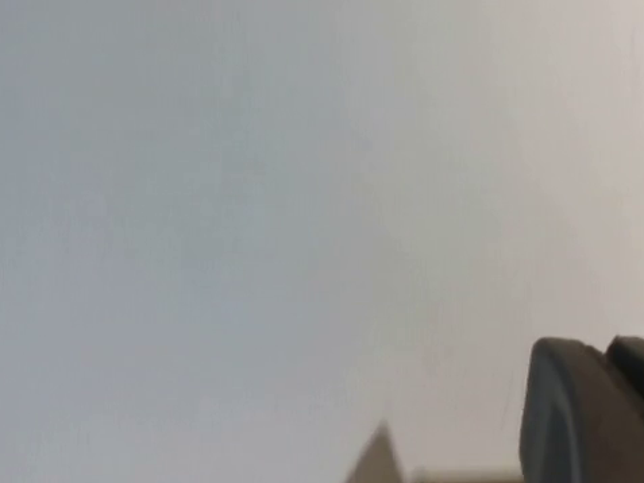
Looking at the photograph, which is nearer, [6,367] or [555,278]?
[6,367]

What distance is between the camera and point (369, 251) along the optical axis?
2.538 feet

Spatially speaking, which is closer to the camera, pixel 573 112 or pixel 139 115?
pixel 139 115

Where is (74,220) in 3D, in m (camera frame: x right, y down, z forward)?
(-0.217, -0.018, 0.712)

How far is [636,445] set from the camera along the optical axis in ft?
0.273

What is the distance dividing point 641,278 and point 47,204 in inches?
22.59

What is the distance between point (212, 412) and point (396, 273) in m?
0.217

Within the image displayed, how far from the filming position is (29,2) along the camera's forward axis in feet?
2.179

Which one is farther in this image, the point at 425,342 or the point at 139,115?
the point at 425,342

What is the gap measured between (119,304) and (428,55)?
35.9 centimetres

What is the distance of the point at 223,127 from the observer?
0.721 meters

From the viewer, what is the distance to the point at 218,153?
0.725m

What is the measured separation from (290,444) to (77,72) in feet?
1.297

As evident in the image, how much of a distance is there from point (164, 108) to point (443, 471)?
443mm

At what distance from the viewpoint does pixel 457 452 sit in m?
0.822

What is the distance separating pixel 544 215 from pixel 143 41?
40.9 centimetres

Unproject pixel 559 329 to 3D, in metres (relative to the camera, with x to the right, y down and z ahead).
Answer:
(0.234, 0.087, 0.826)

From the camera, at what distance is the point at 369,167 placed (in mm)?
757

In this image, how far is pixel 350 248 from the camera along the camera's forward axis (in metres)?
0.769

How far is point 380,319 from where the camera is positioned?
78.7 centimetres

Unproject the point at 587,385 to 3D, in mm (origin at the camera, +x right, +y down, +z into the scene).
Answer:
(30, 17, 97)
